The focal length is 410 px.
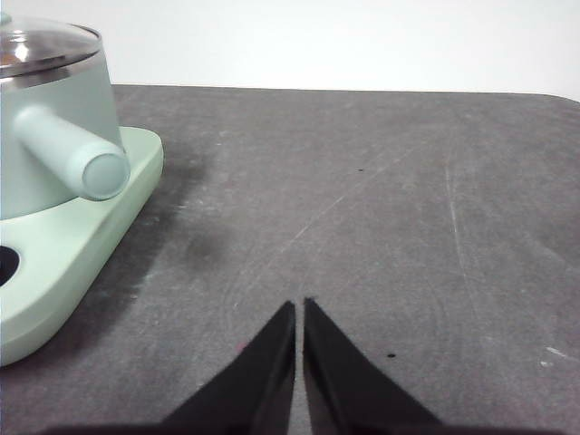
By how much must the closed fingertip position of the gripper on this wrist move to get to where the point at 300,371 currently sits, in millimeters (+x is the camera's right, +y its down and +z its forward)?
(1, 61, 117)

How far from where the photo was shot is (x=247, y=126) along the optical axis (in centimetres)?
55.6

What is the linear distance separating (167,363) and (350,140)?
0.367 m

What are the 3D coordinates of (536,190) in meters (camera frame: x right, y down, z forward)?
(0.247, -0.026, 0.424)

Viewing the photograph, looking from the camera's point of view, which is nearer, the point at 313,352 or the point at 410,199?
the point at 313,352

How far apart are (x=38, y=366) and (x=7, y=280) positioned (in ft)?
0.186

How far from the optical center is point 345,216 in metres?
0.379

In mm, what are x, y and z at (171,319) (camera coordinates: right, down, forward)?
(-83, 68, 271)

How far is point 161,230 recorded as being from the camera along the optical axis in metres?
0.353

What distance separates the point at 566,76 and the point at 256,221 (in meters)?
0.613

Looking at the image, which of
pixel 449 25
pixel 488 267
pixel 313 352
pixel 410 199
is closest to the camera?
pixel 313 352

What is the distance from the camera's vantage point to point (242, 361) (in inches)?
3.40

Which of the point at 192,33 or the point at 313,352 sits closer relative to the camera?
the point at 313,352

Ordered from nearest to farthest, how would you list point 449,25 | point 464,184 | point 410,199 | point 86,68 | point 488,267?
point 86,68 < point 488,267 < point 410,199 < point 464,184 < point 449,25

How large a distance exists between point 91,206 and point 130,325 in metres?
0.085

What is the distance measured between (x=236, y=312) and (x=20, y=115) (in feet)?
0.583

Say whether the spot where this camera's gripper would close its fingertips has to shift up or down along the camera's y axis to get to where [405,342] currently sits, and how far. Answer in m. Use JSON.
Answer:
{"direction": "down", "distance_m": 0.050}

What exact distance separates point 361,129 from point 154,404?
0.432m

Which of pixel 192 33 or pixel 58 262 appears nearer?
pixel 58 262

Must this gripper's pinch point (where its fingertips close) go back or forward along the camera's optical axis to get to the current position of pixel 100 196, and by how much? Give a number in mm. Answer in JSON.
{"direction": "forward", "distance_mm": 87}

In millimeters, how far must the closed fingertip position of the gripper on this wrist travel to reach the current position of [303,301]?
167

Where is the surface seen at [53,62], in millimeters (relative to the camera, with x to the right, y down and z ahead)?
(-148, -93, 249)

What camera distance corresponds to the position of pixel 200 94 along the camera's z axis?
65.8 centimetres

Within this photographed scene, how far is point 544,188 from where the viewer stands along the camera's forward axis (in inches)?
16.93

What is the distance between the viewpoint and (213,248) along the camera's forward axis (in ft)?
1.096

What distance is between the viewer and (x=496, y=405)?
0.226 meters

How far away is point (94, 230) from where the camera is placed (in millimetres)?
259
